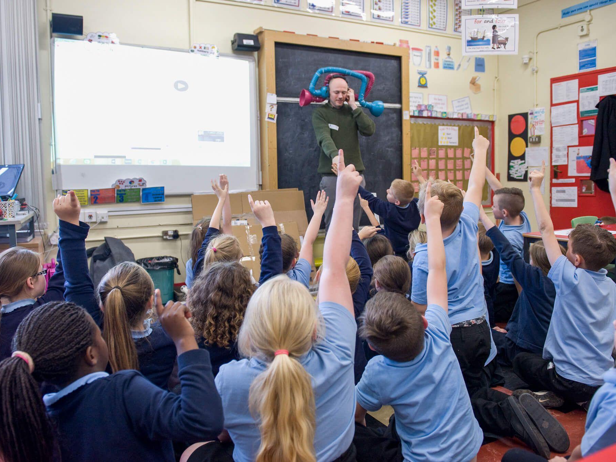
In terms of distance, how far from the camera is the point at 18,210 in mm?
3594

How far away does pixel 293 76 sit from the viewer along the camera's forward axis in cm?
474

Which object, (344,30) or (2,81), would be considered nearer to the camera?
(2,81)

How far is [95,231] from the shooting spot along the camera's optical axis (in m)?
4.18

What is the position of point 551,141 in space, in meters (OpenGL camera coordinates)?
(2.95, 1.09, -5.91)

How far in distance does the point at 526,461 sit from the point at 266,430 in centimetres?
75

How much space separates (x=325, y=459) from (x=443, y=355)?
0.43 meters

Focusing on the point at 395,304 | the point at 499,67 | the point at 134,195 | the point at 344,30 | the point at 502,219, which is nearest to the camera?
the point at 395,304

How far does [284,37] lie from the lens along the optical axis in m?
4.63

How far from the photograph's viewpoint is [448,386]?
1340mm

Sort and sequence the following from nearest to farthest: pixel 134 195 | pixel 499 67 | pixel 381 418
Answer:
pixel 381 418
pixel 134 195
pixel 499 67

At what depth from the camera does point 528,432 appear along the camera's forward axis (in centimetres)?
169

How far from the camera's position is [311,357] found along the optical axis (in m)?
1.16

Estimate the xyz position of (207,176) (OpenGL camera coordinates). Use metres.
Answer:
(-0.93, 0.51, -4.55)

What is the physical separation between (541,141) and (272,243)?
17.7 ft

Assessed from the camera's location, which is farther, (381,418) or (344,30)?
(344,30)

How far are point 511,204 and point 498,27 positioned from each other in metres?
2.29

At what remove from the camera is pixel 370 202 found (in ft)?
11.2

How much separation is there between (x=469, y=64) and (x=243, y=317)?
567 cm

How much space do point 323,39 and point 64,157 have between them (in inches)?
104

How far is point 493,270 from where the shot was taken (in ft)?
9.54

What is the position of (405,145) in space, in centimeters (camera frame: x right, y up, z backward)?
(106, 93, -532)

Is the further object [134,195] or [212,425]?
[134,195]
